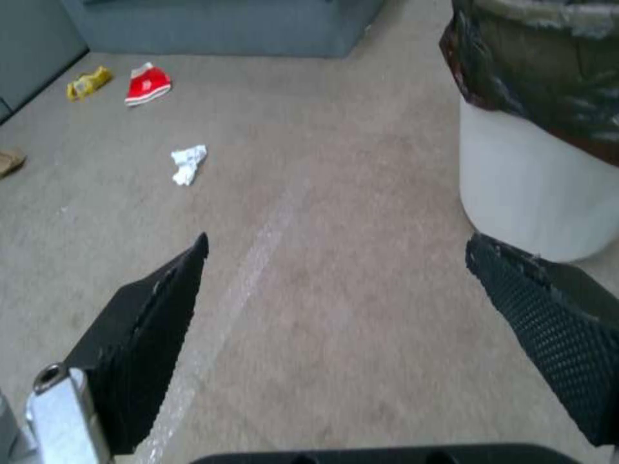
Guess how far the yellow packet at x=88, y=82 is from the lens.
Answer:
127.5cm
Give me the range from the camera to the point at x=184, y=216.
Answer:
68.7cm
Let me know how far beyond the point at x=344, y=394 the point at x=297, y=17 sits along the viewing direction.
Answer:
48.0cm
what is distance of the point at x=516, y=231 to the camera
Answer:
38.0cm
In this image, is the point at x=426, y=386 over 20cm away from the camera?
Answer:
yes
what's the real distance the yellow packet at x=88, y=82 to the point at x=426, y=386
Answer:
150.6cm
